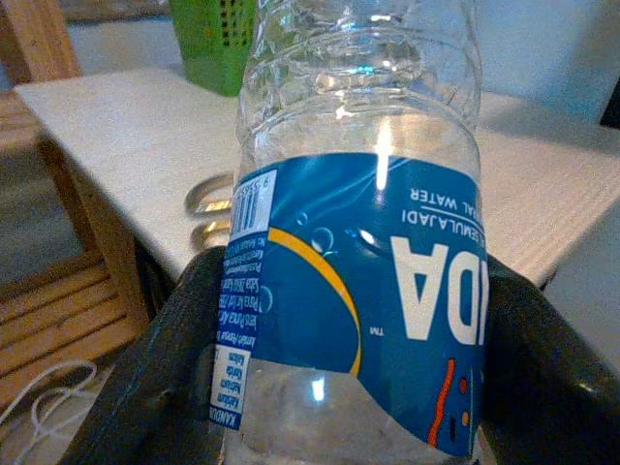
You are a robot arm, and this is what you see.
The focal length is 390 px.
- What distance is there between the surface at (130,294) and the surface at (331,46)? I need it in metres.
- 0.816 metres
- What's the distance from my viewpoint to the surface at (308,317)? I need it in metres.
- 0.060 metres
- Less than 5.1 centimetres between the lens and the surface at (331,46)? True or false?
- false
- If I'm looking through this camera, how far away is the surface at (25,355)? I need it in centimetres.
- 81.3 centimetres
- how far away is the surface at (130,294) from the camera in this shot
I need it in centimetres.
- 79.3 centimetres
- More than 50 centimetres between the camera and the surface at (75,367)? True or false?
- true
